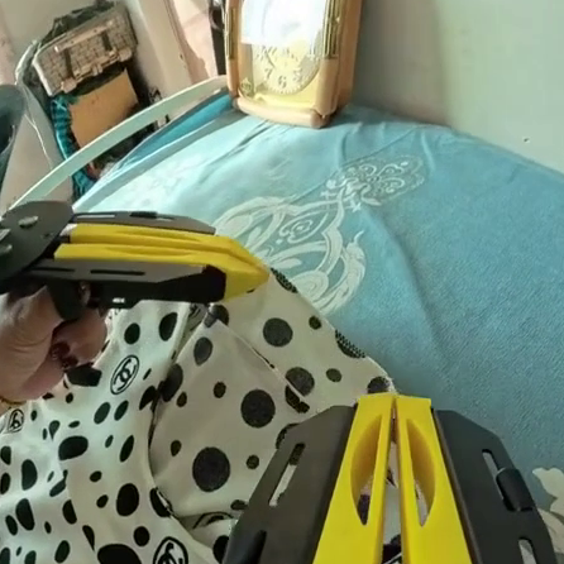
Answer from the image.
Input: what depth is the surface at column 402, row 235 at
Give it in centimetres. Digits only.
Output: 29.3
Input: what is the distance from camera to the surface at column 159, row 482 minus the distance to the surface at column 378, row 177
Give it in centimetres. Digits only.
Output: -18.6
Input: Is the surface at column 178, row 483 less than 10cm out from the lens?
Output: Nope
